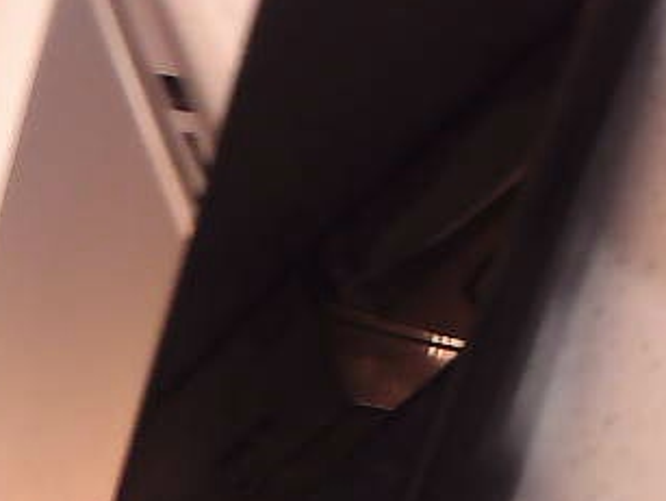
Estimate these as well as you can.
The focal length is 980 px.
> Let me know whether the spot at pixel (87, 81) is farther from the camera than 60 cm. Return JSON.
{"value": false}
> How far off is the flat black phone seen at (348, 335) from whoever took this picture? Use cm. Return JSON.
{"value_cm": 17.1}
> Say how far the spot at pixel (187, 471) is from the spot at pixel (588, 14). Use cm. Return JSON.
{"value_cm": 12.1}
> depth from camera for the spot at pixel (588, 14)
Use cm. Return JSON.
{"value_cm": 13.3}
